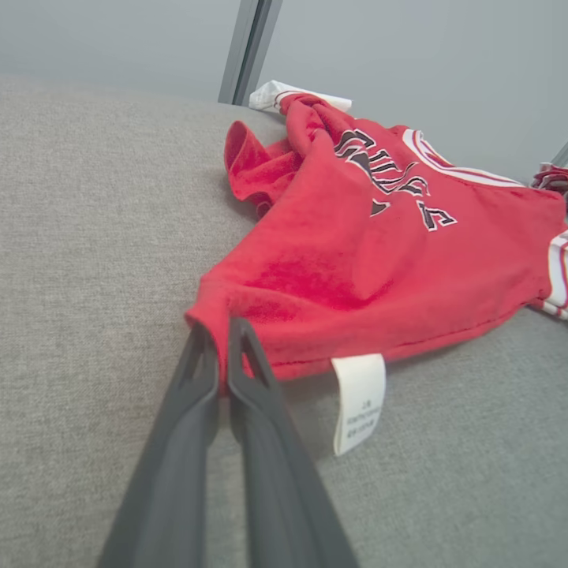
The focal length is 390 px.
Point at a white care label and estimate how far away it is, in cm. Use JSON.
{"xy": [360, 371], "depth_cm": 12.7}
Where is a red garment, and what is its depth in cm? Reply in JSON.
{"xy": [389, 261], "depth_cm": 20.5}
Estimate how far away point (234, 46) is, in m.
0.63
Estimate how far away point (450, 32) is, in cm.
71.0
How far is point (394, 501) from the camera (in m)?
0.14
